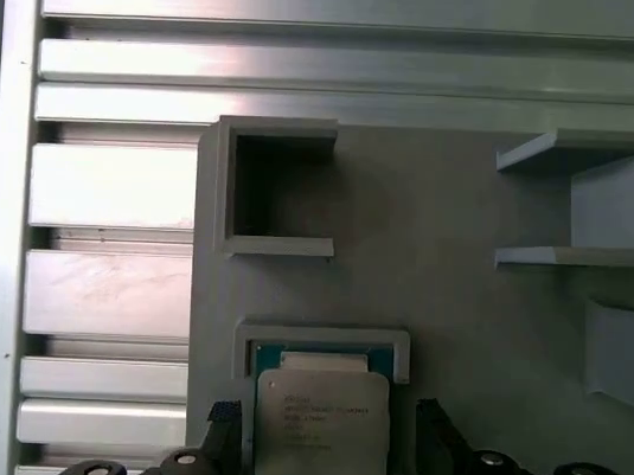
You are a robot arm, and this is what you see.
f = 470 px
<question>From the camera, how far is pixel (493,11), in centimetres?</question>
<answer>roughly 18.0 cm</answer>
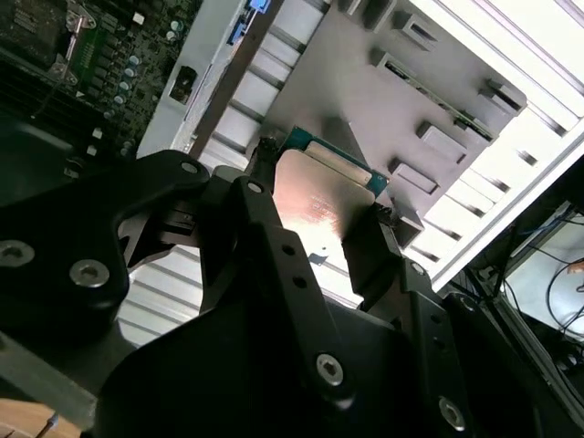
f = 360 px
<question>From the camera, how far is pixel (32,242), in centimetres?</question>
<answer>roughly 6.4 cm</answer>
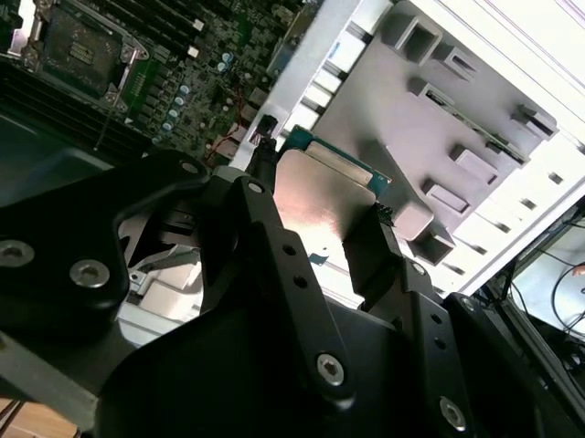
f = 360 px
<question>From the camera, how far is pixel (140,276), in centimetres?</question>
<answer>roughly 26.4 cm</answer>
